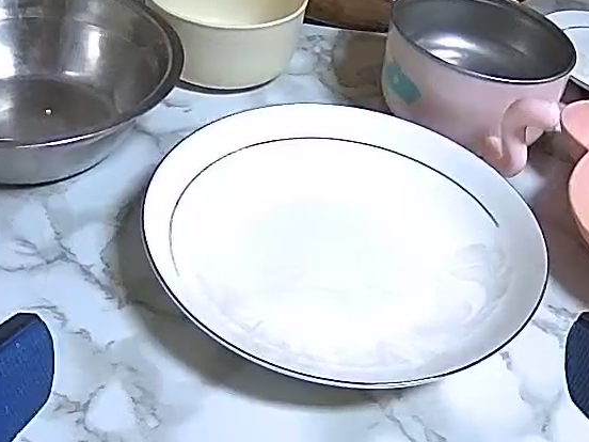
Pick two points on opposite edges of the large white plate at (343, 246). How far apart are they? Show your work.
Actual size ~ 20.1 cm
Opposite edges: (141, 210), (547, 286)
Size in the image = sqrt((547 - 141)**2 + (286 - 210)**2) = 413 px
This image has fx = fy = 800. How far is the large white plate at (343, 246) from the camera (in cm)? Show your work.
Depth = focal length * actual size / size in the image = 800 * 20.1 / 413 = 38.9 cm
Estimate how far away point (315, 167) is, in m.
0.450
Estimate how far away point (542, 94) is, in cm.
46.7
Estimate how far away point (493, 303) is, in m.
0.379
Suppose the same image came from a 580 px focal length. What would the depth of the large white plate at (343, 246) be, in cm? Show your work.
Depth = focal length * actual size / size in the image = 580 * 20.1 / 413 = 28.2 cm
